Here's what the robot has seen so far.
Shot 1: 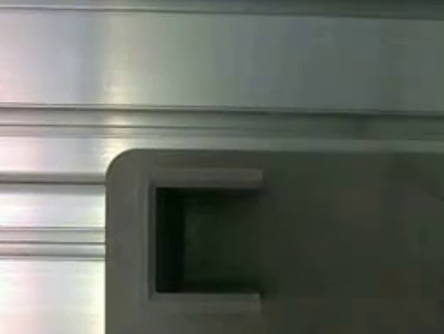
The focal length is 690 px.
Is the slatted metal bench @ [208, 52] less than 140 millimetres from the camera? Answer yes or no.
No.

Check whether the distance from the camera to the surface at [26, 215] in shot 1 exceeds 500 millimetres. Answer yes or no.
No.

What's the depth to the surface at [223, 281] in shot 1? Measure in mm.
216 millimetres.

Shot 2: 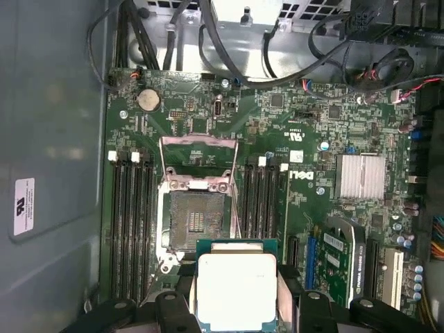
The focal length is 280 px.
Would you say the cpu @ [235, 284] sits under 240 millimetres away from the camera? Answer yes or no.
Yes.

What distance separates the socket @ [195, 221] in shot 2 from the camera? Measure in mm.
266 millimetres.

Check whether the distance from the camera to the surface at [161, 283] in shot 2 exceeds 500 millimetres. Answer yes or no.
No.

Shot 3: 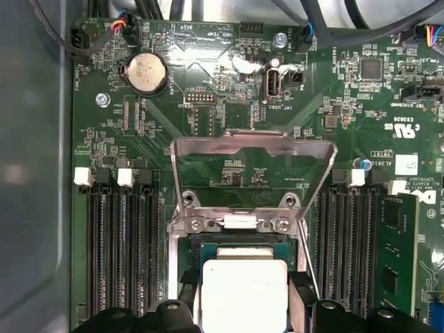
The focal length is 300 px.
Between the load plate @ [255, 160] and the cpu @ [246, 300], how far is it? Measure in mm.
72 millimetres.

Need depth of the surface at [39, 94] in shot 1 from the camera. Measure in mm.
226 millimetres.

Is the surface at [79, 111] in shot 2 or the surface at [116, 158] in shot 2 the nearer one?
The surface at [79, 111] in shot 2.

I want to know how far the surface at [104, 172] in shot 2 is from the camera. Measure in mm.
260 millimetres.

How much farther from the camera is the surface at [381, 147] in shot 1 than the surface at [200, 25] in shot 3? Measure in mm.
61 millimetres.

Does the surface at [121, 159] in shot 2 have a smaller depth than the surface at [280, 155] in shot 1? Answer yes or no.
No.

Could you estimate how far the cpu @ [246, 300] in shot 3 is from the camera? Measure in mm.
143 millimetres.

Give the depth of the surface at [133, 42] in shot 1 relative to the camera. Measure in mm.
228 millimetres.

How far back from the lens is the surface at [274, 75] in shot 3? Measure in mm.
151 millimetres.

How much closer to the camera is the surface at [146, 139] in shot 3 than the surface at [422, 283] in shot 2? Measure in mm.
112 millimetres.

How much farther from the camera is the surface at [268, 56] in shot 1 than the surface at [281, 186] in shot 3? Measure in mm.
62 millimetres.

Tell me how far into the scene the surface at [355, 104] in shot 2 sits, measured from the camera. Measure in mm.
276 millimetres.

